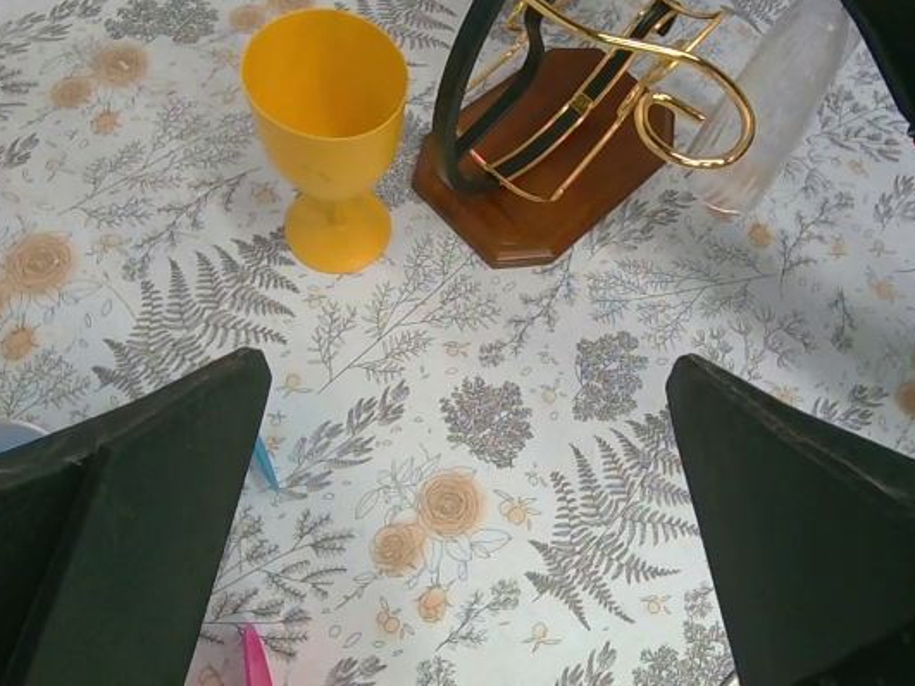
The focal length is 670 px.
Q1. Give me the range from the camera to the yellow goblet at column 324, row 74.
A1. Around 38 centimetres.

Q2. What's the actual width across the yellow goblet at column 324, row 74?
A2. Looks like 7 centimetres.

